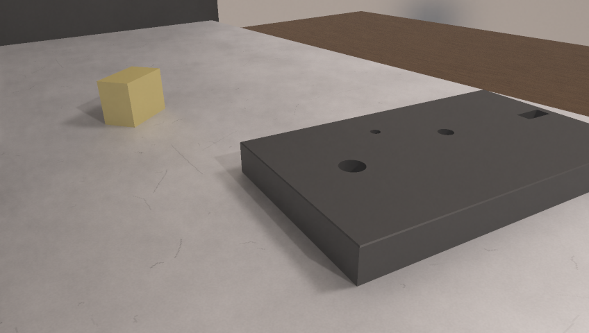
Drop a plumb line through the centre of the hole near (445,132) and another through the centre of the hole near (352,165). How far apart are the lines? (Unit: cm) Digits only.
6.9
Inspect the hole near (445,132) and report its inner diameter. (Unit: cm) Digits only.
0.9
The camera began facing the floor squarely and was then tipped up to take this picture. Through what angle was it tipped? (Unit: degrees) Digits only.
64
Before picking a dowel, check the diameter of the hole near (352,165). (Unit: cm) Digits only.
1.3
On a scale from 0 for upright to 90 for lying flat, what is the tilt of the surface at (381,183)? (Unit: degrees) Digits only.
90
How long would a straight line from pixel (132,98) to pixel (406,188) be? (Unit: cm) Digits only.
19.6
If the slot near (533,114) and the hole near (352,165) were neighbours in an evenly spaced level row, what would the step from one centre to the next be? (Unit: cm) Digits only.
13.4
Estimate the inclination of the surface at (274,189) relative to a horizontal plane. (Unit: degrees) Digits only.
90
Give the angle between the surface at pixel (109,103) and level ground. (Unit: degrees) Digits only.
90
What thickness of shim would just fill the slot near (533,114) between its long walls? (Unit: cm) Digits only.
0.9
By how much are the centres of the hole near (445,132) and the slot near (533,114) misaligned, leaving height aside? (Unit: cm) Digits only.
6.5
